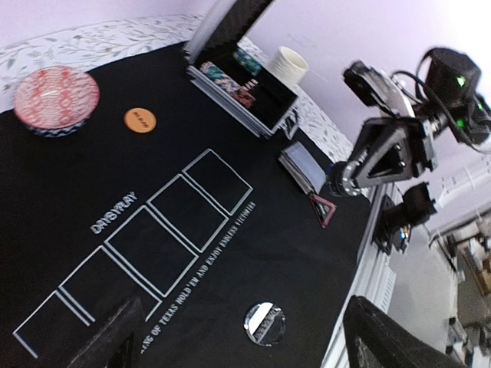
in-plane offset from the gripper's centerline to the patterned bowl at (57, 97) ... Left 11 inches and up 3 inches
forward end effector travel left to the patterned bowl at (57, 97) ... 10 inches
